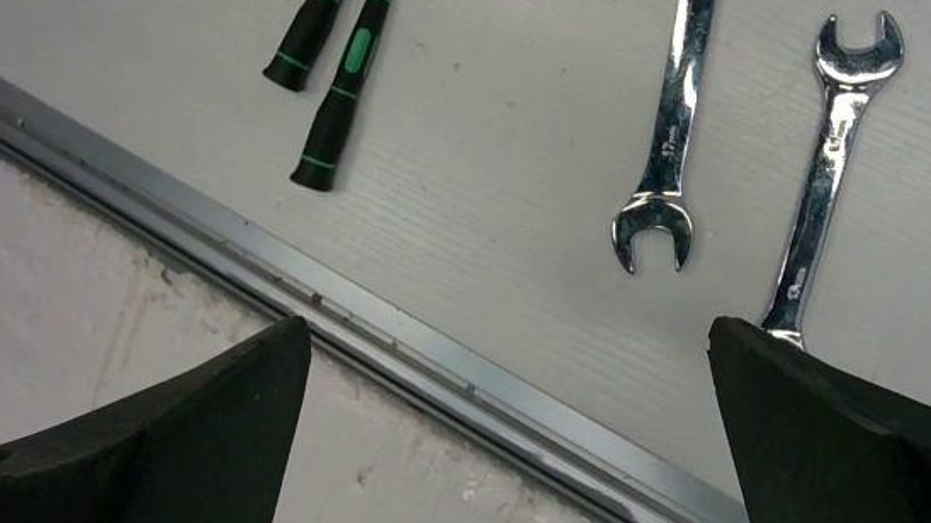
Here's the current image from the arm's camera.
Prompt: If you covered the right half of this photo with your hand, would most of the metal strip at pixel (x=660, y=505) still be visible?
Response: no

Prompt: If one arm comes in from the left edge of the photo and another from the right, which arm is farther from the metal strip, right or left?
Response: left

